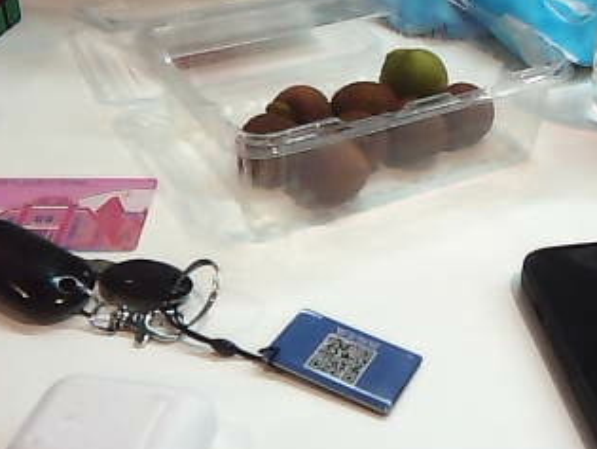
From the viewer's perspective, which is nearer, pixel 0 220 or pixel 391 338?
pixel 391 338

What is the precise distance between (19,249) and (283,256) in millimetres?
99

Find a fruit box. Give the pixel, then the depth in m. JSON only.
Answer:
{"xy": [362, 122], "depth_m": 0.334}

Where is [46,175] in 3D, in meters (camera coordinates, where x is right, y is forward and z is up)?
(-0.114, 0.405, 0.023)

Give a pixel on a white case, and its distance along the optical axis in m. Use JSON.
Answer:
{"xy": [108, 448], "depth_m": 0.252}

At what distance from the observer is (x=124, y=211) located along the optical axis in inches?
15.01

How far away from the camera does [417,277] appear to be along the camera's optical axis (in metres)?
0.341

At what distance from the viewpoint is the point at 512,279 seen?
1.112 feet

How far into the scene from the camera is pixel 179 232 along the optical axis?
0.368 meters

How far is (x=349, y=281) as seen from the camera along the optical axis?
0.340 m

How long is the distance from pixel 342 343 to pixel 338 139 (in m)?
0.079

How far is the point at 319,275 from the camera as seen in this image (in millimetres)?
344

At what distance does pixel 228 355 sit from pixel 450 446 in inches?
3.27

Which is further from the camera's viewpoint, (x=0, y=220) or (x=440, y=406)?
(x=0, y=220)

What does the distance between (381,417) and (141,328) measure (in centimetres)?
9.3

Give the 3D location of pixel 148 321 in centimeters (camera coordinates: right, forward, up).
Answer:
(-5.3, 31.9, -3.4)

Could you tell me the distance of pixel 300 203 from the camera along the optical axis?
14.11 inches

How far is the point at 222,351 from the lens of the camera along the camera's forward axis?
30.6cm

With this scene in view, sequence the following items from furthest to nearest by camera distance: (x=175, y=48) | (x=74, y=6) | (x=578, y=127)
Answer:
(x=74, y=6) > (x=175, y=48) > (x=578, y=127)
